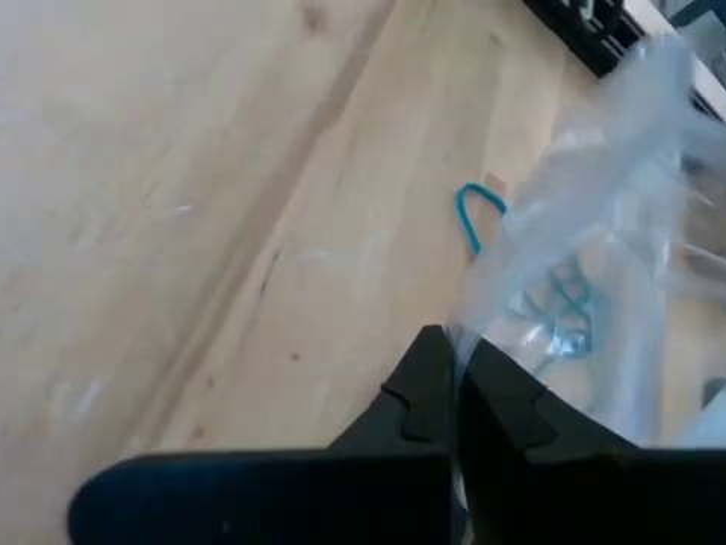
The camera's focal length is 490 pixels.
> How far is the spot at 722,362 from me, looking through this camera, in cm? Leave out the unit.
35.5
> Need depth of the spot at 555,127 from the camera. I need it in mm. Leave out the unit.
325
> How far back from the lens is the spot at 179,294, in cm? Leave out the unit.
17.3
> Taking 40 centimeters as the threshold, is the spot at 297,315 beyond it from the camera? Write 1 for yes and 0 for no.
0
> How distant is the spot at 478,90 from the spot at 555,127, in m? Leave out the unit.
0.071
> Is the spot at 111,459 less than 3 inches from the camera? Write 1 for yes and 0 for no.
0
